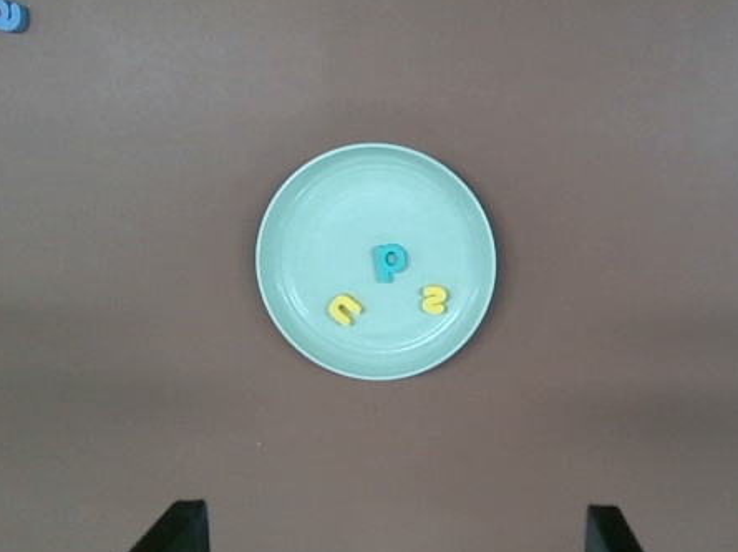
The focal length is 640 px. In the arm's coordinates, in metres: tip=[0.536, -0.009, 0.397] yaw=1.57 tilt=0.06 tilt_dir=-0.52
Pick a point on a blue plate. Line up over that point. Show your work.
Blue plate: at (372, 224)
Going straight down, the gripper lands at: (441, 280)
Offset right in the image ~ -0.058 m
Offset up in the image ~ 0.048 m
Image right, in the arm's axes = (cos(yaw), sin(yaw)) = (cos(1.57), sin(1.57)) = (0.001, 1.000)
Image up, in the arm's axes = (-sin(yaw), cos(yaw)) = (-1.000, 0.001)
Move = offset right * image right + offset up * image up = -0.058 * (0.001, 1.000) + 0.048 * (-1.000, 0.001) = (-0.048, -0.058) m
New position = tip + move = (0.536, -0.009) + (-0.048, -0.058) = (0.488, -0.067) m
Length of the move = sqrt((-0.048)**2 + (-0.058)**2) = 0.075 m
Lined up already (within 0.02 m)? 0.075 >= 0.02, so no
